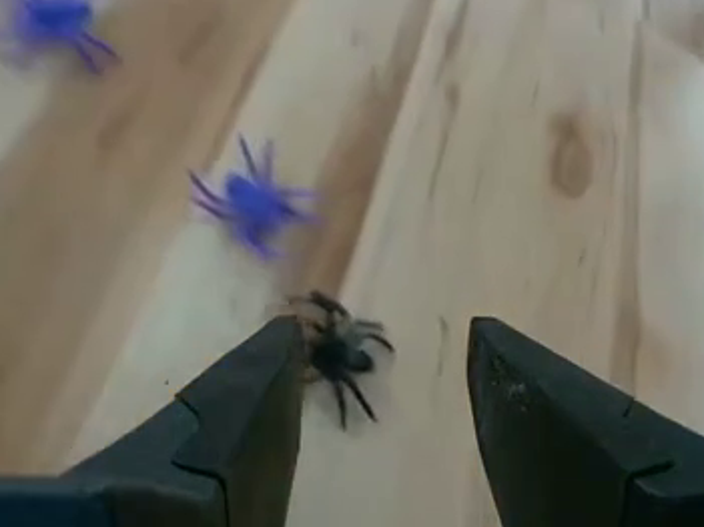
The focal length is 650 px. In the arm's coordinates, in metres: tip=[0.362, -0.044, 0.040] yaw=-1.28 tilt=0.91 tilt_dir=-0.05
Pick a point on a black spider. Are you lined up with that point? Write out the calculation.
Black spider: at (337, 349)
Spot straight below the gripper: (289, 416)
Offset right in the image ≈ 0.011 m
Offset up in the image ≈ 0.017 m
Image right, in the arm's axes = (cos(yaw), sin(yaw)) = (cos(-1.28), sin(-1.28)) = (0.287, -0.958)
Image up, in the arm's axes = (-sin(yaw), cos(yaw)) = (0.958, 0.287)
Move = offset right · image right + offset up · image up = 0.011 · (0.287, -0.958) + 0.017 · (0.958, 0.287) = (0.019, -0.006) m
Goal = tip + move = (0.362, -0.044) + (0.019, -0.006) = (0.381, -0.050) m
Distance to move = √(0.019² + (-0.006)²) = 0.01992 m
Lined up (within 0.02 m)? 0.01992 < 0.02, so yes
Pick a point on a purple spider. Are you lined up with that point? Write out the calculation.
Purple spider: at (253, 201)
Spot straight below the gripper: (289, 416)
Offset right in the image ≈ -0.013 m
Offset up in the image ≈ 0.054 m
Image right, in the arm's axes = (cos(yaw), sin(yaw)) = (cos(-1.28), sin(-1.28)) = (0.287, -0.958)
Image up, in the arm's axes = (-sin(yaw), cos(yaw)) = (0.958, 0.287)
Move = offset right · image right + offset up · image up = -0.013 · (0.287, -0.958) + 0.054 · (0.958, 0.287) = (0.048, 0.028) m
Goal = tip + move = (0.362, -0.044) + (0.048, 0.028) = (0.410, -0.016) m
Distance to move = √(0.048² + 0.028²) = 0.056 m
Lined up (within 0.02 m)? 0.056 ≥ 0.02, so no
